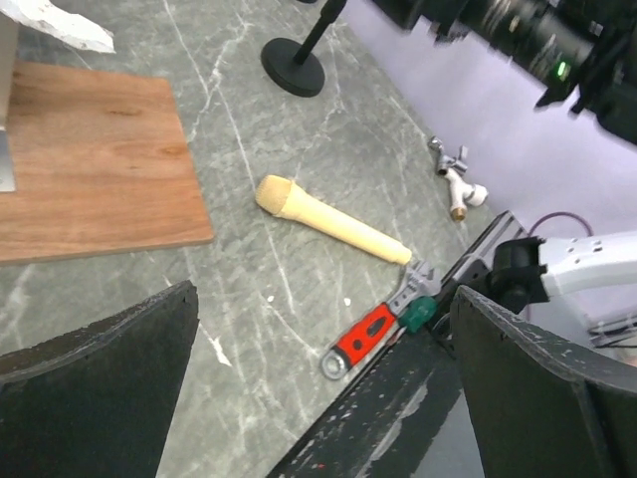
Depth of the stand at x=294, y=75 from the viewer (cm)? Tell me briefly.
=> 67.4 cm from the camera.
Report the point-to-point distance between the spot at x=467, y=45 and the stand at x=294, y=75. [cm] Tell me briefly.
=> Looks like 33.2 cm.
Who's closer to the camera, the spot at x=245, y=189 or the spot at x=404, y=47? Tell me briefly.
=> the spot at x=245, y=189
